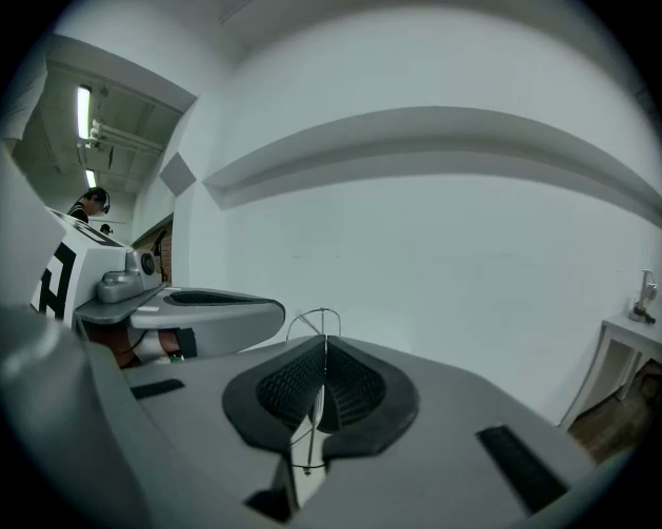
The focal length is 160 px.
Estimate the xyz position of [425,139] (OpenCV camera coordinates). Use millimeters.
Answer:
(354, -466, 445)

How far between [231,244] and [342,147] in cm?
76.9

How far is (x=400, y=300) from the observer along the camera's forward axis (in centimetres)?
51.5

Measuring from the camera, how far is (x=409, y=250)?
49.9 cm

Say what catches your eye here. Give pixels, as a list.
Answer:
- glasses (316, 313)

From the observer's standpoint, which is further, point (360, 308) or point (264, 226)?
point (264, 226)

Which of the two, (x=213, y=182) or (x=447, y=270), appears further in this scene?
(x=213, y=182)

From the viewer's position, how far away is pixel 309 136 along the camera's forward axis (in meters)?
0.48

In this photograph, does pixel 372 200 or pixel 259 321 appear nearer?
pixel 259 321

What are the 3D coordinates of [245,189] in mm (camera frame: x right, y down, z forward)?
(-476, -415, 774)

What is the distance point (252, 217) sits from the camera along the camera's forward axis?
0.76m

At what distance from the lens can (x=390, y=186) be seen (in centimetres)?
51.1

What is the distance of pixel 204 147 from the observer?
2.189 ft

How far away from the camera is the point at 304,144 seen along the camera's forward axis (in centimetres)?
53.4

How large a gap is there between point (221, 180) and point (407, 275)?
1.06m

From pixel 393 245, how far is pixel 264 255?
0.57 m

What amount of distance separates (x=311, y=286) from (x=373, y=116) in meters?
0.65

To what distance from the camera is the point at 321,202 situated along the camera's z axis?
61.0 cm
